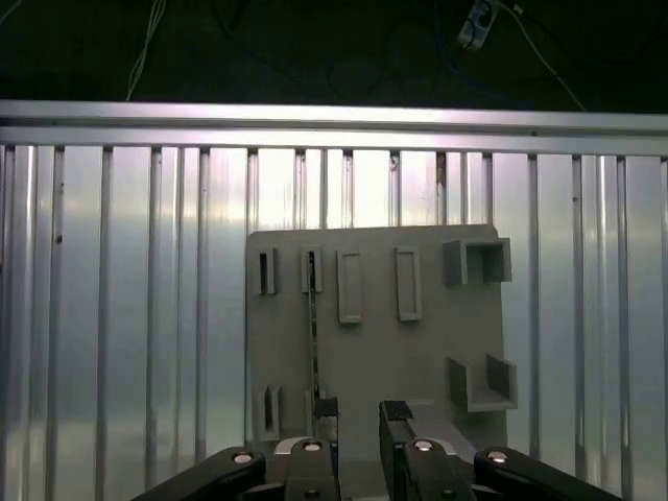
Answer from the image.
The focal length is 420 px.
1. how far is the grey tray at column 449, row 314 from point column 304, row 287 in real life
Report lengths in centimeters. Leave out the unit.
12.0
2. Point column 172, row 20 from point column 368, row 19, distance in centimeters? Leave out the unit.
56.6
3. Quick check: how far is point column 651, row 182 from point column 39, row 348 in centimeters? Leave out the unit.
53.4
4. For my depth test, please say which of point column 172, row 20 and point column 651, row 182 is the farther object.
point column 172, row 20
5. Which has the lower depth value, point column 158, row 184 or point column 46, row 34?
point column 158, row 184
